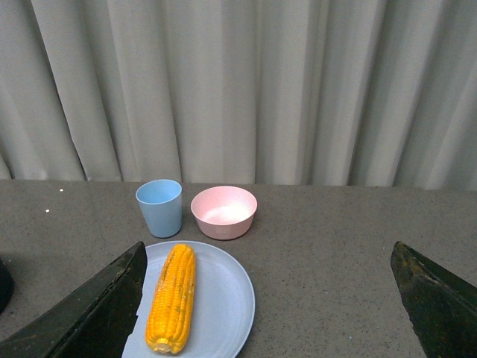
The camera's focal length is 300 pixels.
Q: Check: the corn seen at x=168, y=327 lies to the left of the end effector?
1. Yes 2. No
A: 1.
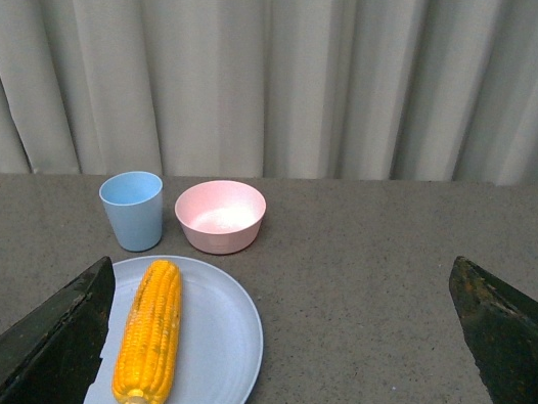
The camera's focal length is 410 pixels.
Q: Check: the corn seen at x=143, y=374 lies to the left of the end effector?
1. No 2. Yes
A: 2.
